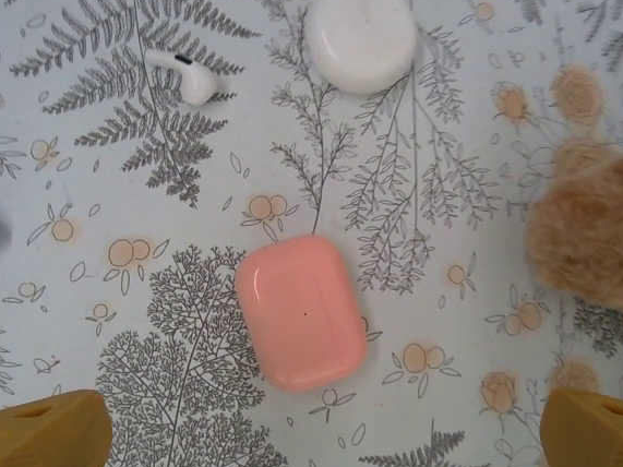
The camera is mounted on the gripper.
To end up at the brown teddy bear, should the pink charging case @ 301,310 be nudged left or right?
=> right
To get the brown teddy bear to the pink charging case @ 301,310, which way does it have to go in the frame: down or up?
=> down
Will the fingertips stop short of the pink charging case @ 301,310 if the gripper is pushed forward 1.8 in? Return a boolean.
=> true
